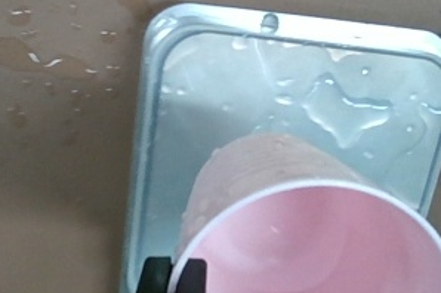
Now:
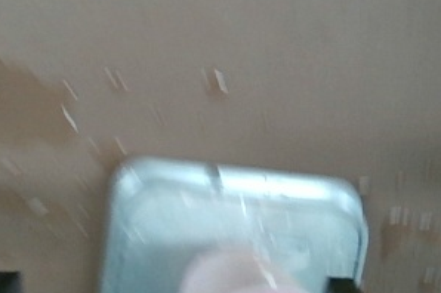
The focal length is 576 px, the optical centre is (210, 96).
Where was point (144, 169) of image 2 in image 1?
[183, 13]
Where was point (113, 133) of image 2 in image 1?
out of view
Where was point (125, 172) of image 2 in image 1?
[159, 17]
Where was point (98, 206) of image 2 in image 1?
[127, 61]
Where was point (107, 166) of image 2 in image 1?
[136, 11]
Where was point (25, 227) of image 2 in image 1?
[41, 86]
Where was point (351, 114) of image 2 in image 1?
out of view
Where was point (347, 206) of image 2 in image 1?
[440, 58]
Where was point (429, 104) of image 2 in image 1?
out of view
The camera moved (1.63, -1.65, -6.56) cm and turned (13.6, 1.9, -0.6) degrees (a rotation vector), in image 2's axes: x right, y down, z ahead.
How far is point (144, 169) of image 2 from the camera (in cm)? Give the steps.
Same point in image 1: (183, 13)
Lens distortion: small
Without the rotation = (183, 13) rotated by (-13.6, -1.9, 0.6) degrees = (164, 150)
Disparity in x = 164 − 144 = 20 px
Pixels from centre = 164 − 210 = -46 px
Depth = (focal length × move right − pixels from centre × move ahead) / disparity = (576 × 1.63 − (-46) × (-6.56)) / 20 = (938.88 − 301.76) / 20 = 637.12 / 20 = 31.9 cm
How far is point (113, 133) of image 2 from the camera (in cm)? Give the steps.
Same point in image 1: out of view, so can't triangulate
Depth by eye ≈ 33.3 cm
